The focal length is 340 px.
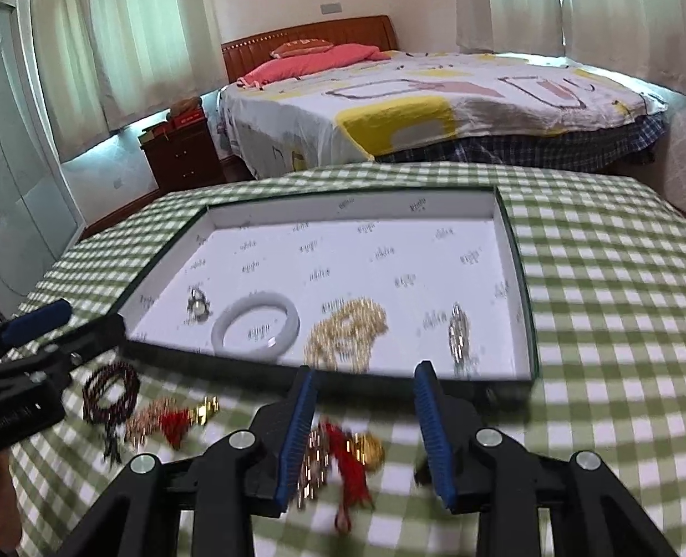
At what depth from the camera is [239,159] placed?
7.653 ft

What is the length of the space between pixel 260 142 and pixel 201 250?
32.09 inches

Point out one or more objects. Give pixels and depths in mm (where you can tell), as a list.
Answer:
- shallow white tray [524,310]: 178 mm
- green checked cloth [651,331]: 169 mm
- gold chain [347,335]
- silver chain [460,337]
- red tassel [169,418]: 185 mm
- white bangle [257,327]

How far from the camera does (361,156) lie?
0.514 meters

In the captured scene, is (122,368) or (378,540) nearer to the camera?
(378,540)

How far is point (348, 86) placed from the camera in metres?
0.786

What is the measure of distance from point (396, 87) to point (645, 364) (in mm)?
732

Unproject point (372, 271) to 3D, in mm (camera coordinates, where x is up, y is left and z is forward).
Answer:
(5, -24, 280)

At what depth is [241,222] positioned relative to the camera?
1.285 feet

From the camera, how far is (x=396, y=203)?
0.329 meters

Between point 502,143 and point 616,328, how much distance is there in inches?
21.90

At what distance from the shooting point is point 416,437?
0.165 meters

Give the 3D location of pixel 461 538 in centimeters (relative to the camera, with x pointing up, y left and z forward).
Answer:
(-12.1, -5.3, 11.6)

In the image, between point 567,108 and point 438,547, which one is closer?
point 438,547

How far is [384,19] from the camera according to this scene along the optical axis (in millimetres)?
2221

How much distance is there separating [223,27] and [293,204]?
2449 millimetres

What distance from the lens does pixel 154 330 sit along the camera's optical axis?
0.907 feet

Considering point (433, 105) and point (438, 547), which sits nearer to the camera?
point (438, 547)
